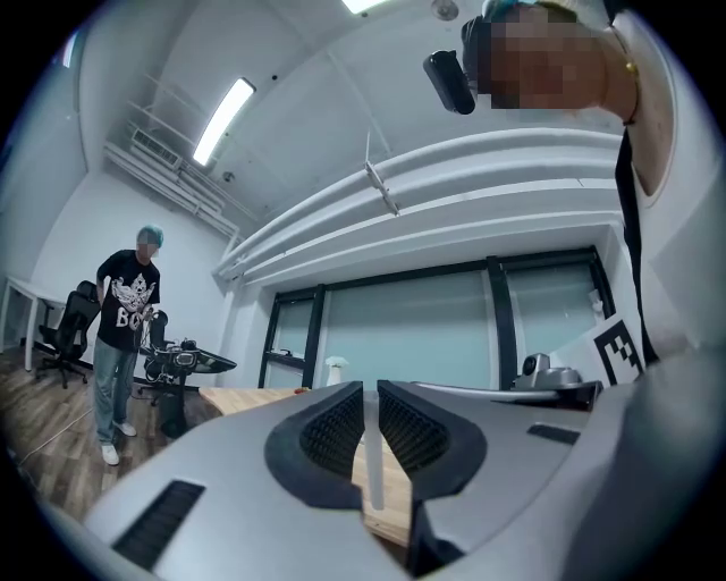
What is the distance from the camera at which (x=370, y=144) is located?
5.171ft

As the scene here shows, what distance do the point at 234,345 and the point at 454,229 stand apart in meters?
2.906

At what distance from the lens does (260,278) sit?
2263mm

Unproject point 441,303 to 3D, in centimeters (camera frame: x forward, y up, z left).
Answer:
(124.9, -8.4, -57.2)

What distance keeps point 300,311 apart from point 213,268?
1.788 m

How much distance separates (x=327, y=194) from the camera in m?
1.003

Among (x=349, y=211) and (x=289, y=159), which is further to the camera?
(x=289, y=159)

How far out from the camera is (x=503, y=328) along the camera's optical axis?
0.909 m

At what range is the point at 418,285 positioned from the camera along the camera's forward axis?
140.1cm

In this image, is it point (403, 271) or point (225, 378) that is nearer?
point (403, 271)

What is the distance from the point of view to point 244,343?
188.1 centimetres

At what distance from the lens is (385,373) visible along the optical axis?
1.267 m

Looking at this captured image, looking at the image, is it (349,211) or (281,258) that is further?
(281,258)

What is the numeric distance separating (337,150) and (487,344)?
8.060 ft

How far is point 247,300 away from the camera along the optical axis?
223.6 centimetres

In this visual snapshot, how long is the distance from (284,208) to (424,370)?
113.03 inches

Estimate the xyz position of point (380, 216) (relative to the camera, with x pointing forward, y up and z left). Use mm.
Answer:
(1205, 569, -100)
